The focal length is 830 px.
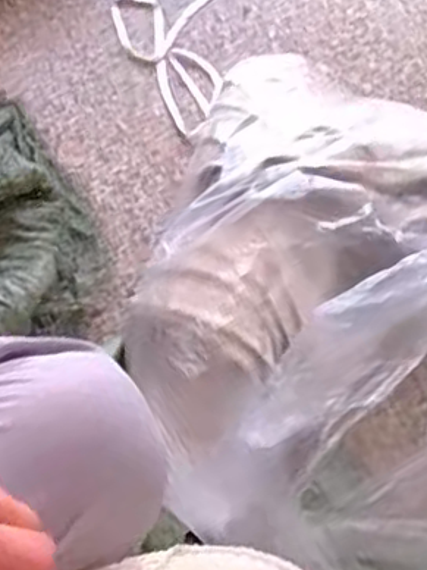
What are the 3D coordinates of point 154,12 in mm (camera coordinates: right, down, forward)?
(-78, -365, 1074)

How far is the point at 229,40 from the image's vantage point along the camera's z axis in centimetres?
107.6

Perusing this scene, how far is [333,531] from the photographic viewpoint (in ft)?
2.46

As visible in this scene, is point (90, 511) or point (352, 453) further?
point (352, 453)

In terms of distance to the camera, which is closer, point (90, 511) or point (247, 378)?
point (90, 511)

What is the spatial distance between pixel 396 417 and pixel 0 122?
21.47 inches

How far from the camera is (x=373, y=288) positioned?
0.68 m

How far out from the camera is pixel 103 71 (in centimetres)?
102.1

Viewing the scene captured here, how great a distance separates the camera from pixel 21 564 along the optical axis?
0.898 ft

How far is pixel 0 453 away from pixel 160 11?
841 mm

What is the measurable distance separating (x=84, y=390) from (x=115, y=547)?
71 millimetres

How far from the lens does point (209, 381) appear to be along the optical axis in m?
0.75

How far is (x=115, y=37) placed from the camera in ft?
3.42

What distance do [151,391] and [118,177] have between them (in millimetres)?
307

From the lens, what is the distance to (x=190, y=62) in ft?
3.46

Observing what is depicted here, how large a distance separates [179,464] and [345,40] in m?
0.66

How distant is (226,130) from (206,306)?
0.21 m

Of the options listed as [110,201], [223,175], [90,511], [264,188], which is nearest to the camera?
[90,511]

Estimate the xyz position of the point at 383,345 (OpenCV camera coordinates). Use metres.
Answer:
(0.137, 0.048, 0.695)

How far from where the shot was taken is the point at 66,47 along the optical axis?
3.357 ft

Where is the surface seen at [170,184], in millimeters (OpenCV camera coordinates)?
(-50, -118, 960)

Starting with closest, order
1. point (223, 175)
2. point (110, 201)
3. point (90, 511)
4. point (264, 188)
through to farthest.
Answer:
point (90, 511), point (264, 188), point (223, 175), point (110, 201)

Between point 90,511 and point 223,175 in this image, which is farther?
point 223,175
